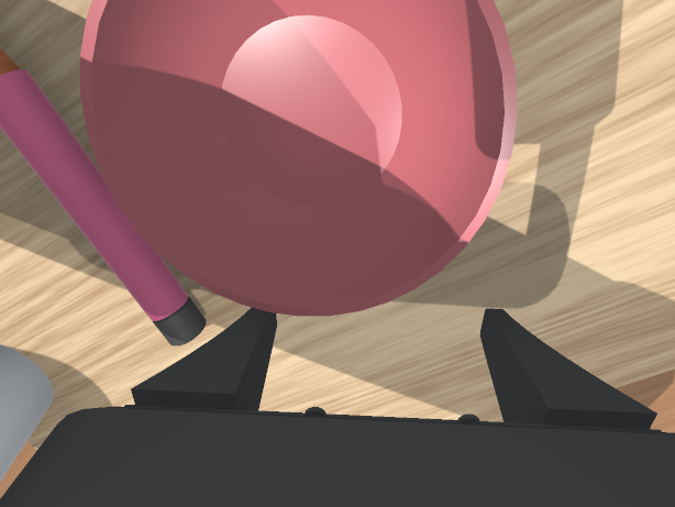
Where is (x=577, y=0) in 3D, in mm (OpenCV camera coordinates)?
(69, -72, 122)

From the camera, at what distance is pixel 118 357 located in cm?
20.3

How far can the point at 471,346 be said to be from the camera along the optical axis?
18.3 centimetres

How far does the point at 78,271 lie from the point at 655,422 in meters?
0.27

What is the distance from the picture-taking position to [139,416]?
8.9cm

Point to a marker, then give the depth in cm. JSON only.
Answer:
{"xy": [88, 198], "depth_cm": 14.8}

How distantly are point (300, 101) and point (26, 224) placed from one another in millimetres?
123

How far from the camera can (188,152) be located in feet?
0.46

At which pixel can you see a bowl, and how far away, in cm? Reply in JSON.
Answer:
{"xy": [301, 135], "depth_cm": 14.3}

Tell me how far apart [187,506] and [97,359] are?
0.16 metres

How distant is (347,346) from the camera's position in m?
0.19

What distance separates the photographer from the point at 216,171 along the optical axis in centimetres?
14.6

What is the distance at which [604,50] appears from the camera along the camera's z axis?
0.13 meters

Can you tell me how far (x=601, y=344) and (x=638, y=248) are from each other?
4.5cm

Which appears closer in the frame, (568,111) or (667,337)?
(568,111)

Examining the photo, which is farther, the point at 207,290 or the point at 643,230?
the point at 207,290

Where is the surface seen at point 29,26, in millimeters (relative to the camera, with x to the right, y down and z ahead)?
(-98, -72, 138)

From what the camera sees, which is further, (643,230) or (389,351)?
(389,351)

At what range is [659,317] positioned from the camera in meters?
0.17
